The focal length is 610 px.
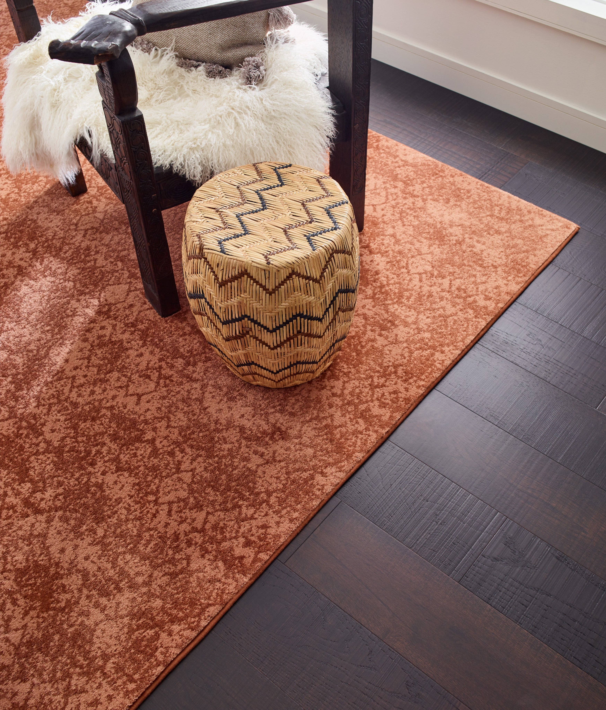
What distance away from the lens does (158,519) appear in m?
1.22

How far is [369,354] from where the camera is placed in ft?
4.88

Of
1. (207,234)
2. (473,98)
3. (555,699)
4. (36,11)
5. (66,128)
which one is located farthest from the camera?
(473,98)

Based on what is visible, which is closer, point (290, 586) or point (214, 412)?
point (290, 586)

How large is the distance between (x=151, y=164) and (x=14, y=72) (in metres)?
0.59

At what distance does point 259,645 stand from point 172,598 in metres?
0.18

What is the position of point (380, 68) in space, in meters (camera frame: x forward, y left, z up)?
(2.46, -0.31, 1.15)

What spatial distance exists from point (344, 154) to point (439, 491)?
90cm

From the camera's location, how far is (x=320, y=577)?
1.14 metres

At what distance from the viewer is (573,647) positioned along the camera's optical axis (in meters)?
1.05

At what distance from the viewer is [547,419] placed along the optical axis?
1366 millimetres

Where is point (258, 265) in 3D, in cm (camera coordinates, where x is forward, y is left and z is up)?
(112, 8, 17)

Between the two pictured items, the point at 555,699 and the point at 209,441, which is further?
the point at 209,441

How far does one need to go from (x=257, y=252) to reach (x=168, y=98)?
0.59 m

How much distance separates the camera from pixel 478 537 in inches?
46.7

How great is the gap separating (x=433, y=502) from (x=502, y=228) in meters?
0.92

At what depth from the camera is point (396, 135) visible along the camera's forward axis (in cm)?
215

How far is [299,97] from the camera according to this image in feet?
4.70

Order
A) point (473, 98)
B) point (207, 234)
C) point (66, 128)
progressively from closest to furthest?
point (207, 234), point (66, 128), point (473, 98)

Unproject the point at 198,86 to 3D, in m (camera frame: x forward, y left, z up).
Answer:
(1.47, 0.25, 0.65)

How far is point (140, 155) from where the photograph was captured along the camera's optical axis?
127cm

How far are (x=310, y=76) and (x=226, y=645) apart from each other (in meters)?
1.27

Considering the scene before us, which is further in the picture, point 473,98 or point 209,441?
point 473,98
